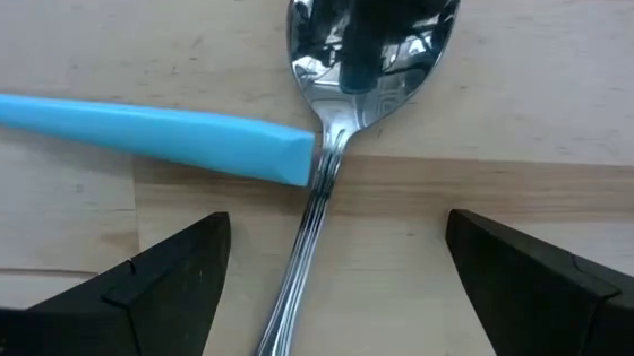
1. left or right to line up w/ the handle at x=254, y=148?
Pretty sure it's left.
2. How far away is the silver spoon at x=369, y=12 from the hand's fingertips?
That's about 60 mm.
